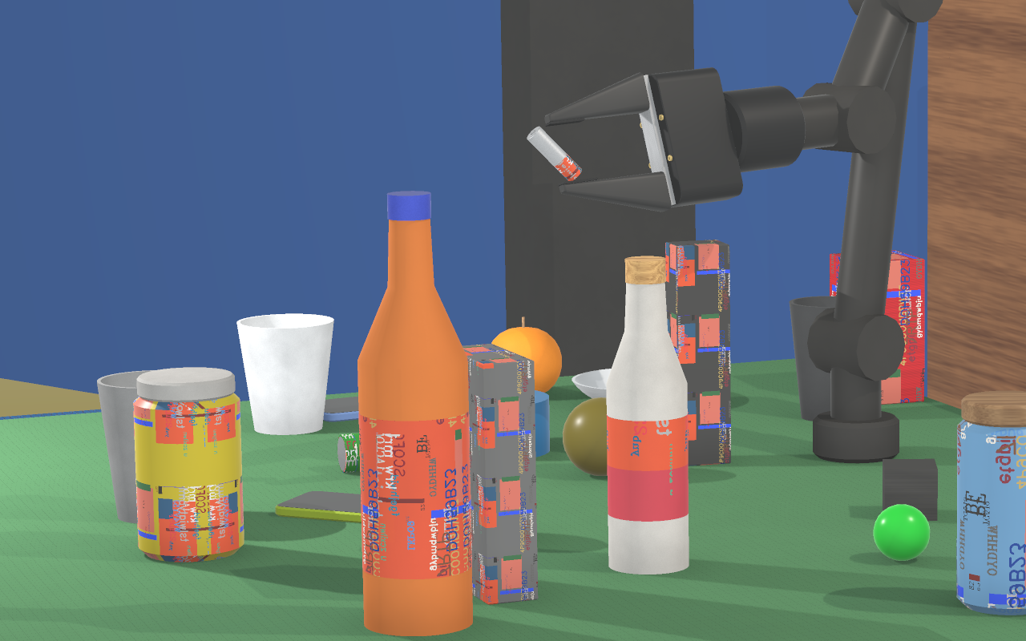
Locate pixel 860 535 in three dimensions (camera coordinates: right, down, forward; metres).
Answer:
(0.269, 0.167, 2.500)

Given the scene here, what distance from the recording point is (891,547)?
239.5 cm

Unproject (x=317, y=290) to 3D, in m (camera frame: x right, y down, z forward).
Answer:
(-0.409, -0.063, 6.774)

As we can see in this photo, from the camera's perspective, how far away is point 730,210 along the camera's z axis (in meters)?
5.988

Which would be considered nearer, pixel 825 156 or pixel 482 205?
pixel 825 156

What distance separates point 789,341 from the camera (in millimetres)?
5931

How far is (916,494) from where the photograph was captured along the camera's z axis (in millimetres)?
2546

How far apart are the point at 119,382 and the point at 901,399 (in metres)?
0.812

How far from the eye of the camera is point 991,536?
7.322 feet

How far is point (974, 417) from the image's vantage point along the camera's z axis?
7.322ft

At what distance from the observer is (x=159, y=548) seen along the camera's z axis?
244.8 cm

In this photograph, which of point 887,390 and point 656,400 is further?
point 887,390

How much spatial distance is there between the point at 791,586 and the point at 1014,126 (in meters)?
0.964

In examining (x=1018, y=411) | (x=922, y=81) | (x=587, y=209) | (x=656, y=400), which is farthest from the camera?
(x=922, y=81)

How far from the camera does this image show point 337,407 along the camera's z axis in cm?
304.5

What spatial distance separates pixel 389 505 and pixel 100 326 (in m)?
5.142

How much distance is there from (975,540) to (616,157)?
1988mm
